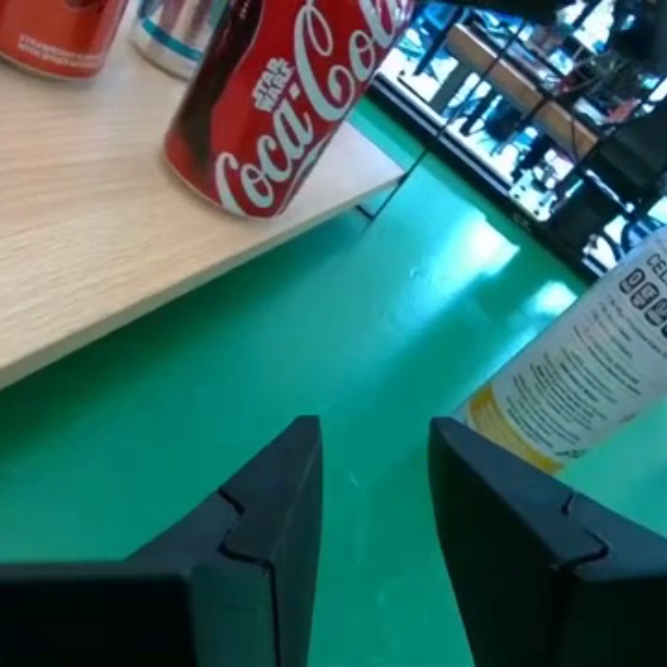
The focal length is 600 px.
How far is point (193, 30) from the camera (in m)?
0.322
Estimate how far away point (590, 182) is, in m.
0.666
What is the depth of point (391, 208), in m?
0.511
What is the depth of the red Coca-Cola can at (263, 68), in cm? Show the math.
True size ≈ 6.0 cm
Endpoints: (213, 35), (342, 122)
Apparent size = √((342 − 213)² + (122 − 35)²) = 156 px
Distance = focal length × true size / apparent size = 600 × 6.0 / 156 = 23.1 cm
